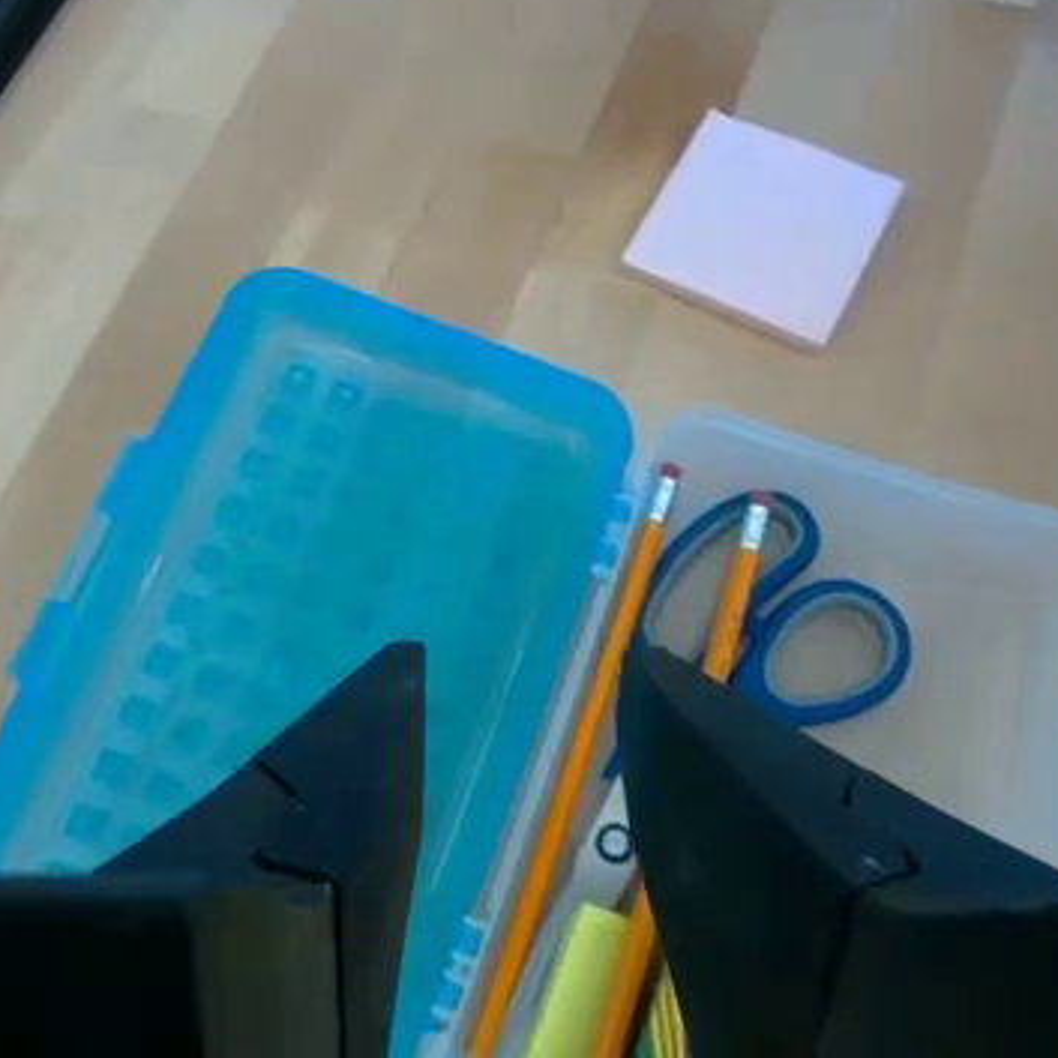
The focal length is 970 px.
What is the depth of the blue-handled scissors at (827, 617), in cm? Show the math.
Actual span ≈ 4.7 cm
Opposite edges: (752, 600), (910, 637)
Apparent span = √((910 - 752)² + (637 - 600)²) = 162 px
Depth = focal length × actual span / apparent span = 970 × 4.7 / 162 = 28.1 cm
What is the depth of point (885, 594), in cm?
29.5
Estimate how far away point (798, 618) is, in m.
0.295
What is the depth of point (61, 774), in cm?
28.4
